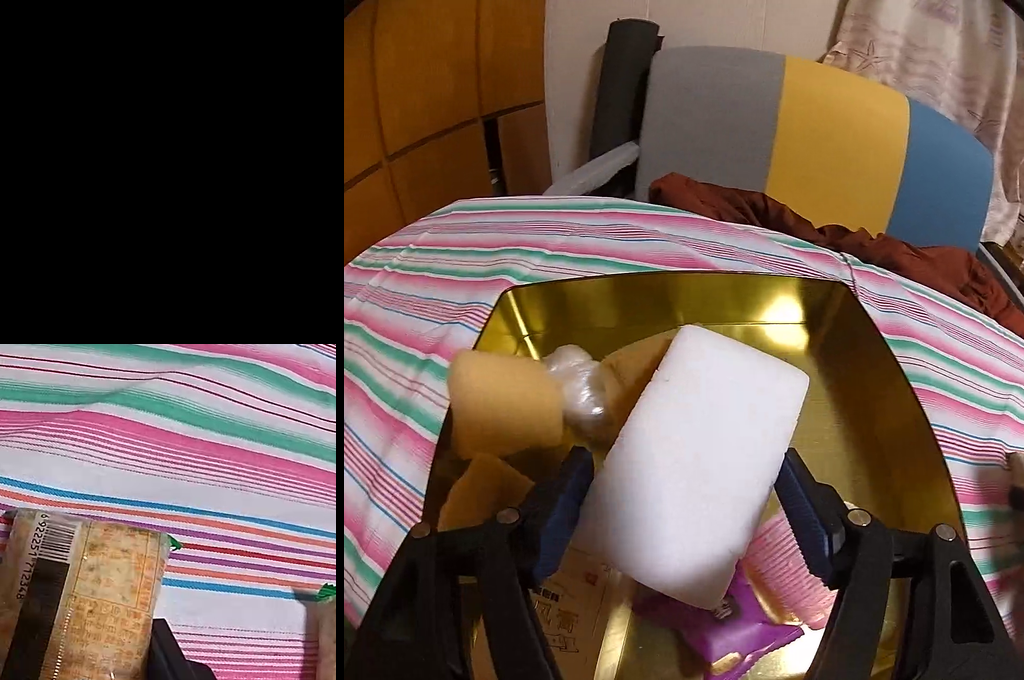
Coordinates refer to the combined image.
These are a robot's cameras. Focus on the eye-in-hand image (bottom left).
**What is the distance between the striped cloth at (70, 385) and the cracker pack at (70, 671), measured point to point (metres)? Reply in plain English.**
The striped cloth at (70, 385) and the cracker pack at (70, 671) are 0.128 m apart.

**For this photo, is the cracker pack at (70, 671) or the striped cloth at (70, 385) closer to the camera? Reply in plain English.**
Comparing the cracker pack at (70, 671) with the striped cloth at (70, 385), the nearer to the camera is the cracker pack.

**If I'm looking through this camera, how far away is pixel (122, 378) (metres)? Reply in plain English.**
In this image, the depth of pixel (122, 378) is roughly 0.183 m.

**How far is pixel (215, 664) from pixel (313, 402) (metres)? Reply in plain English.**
As the crow flies, pixel (215, 664) to pixel (313, 402) is 0.165 m.

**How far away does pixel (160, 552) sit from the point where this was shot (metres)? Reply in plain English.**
Pixel (160, 552) lies at roughly 0.124 m from the camera.

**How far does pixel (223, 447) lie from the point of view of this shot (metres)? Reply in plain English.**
Relative to the camera, pixel (223, 447) sits at a depth of 0.178 m.

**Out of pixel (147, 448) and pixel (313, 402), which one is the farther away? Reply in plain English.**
Measured from the camera, the farther of pixel (147, 448) and pixel (313, 402) is pixel (313, 402).

